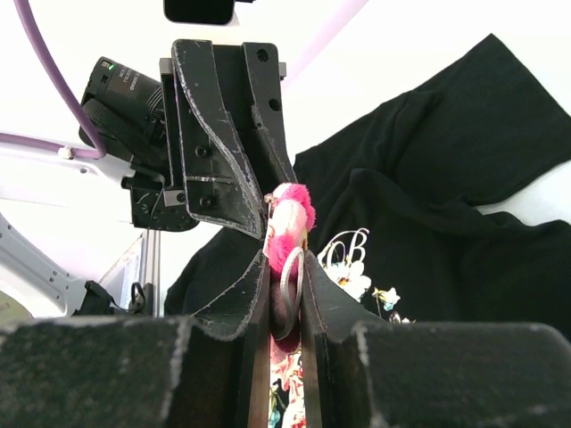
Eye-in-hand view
By my estimate, the surface at (46,251) is 0.821 m from the camera.
Relative to the camera, the surface at (486,222) sits at a depth of 0.260 m.
From the camera's viewpoint, the farther of the surface at (445,405) and the surface at (288,32) is the surface at (288,32).
In camera coordinates, the surface at (162,158) has a depth of 0.291 m.
